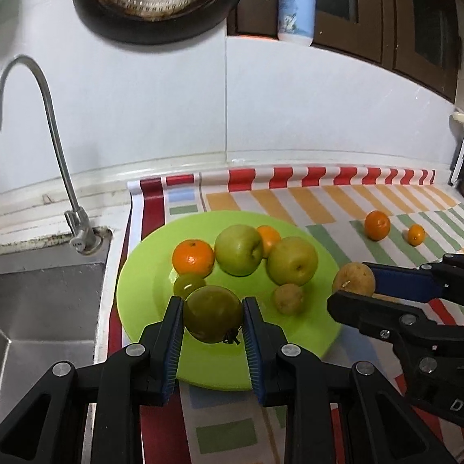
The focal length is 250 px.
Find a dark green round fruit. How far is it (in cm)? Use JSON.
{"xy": [213, 314], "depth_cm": 10.7}
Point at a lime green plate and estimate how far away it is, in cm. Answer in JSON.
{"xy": [134, 301], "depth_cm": 21.2}
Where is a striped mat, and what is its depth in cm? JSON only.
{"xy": [418, 208], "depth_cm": 37.3}
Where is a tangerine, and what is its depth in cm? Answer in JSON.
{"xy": [377, 225], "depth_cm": 28.4}
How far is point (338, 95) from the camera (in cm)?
33.7
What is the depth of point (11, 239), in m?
0.33
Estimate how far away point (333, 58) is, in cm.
29.2
